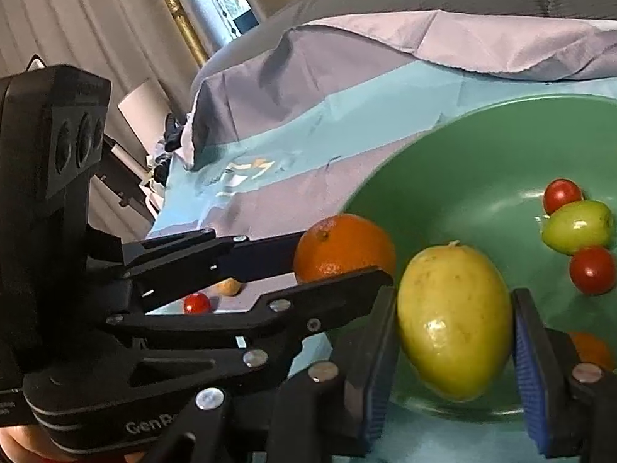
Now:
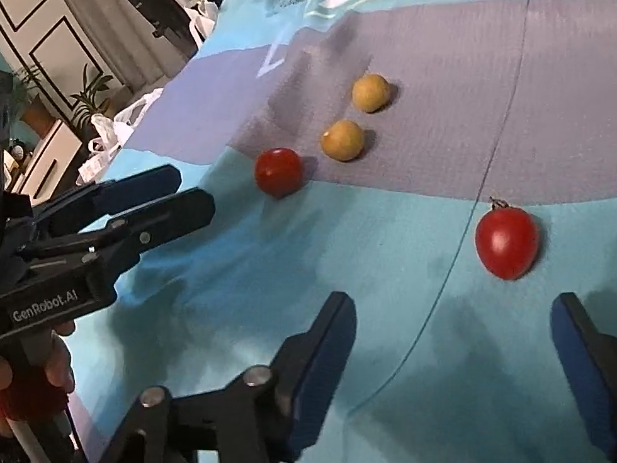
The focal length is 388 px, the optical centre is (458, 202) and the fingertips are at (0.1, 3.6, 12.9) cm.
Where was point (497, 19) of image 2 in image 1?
[311, 186]
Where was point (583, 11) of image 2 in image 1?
[359, 164]
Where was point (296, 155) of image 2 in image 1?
[205, 296]
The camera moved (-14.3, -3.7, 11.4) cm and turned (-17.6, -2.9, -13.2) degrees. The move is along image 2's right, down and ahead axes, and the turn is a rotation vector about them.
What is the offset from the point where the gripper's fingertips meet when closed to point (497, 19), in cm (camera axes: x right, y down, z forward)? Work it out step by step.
In image 1: (311, 186)
Lens distortion: too large to triangulate
Depth by eye ≈ 25.7 cm
Right of the camera ≈ 2.8 cm
Down from the camera ≈ -13.2 cm
From the fingertips = (right, down, depth) - fingertips = (2.8, -13.2, 25.7) - (0.1, 3.6, 12.9) = (2.7, -16.8, 12.8) cm
Between the fingers? no
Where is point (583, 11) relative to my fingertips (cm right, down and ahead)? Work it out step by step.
In image 1: (359, 164)
Lens distortion: too large to triangulate
Depth by eye ≈ 23.4 cm
Right of the camera ≈ 8.6 cm
Down from the camera ≈ -13.2 cm
From the fingertips = (right, down, depth) - fingertips = (8.6, -13.2, 23.4) - (0.1, 3.6, 12.9) = (8.5, -16.8, 10.5) cm
Between the fingers? no
